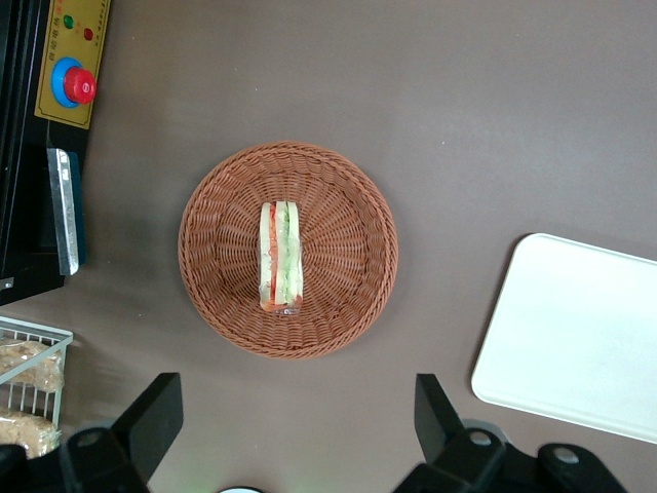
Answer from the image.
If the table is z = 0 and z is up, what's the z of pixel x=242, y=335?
42 mm
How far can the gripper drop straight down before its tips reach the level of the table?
416 mm
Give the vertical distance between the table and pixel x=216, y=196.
27 mm
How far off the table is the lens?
567 mm
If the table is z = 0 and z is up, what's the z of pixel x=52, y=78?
113 mm
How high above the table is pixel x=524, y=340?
0 mm
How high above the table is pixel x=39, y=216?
101 mm
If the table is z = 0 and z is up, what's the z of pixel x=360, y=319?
51 mm
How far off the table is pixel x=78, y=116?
55 mm
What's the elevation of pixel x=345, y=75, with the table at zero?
0 mm
